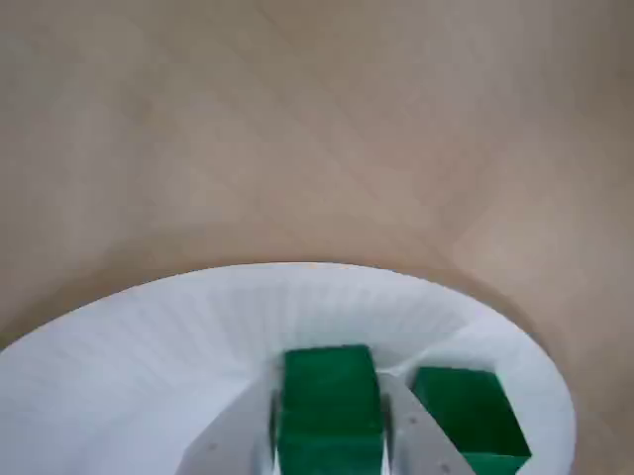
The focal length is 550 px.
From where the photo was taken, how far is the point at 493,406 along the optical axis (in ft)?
0.437

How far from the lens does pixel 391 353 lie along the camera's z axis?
0.136m

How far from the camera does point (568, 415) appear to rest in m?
0.175

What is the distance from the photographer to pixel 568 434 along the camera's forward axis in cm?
18.0

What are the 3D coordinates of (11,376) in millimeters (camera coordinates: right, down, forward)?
(-86, 36, 104)

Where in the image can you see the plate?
(150,336)

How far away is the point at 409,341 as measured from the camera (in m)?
0.135

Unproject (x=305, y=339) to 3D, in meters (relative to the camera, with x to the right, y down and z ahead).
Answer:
(-0.012, 0.025, 0.127)

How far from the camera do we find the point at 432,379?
13.9cm

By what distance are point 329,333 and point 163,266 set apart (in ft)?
0.138

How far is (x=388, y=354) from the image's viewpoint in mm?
136

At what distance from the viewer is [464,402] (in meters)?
0.134

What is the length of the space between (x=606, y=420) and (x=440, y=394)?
0.341ft
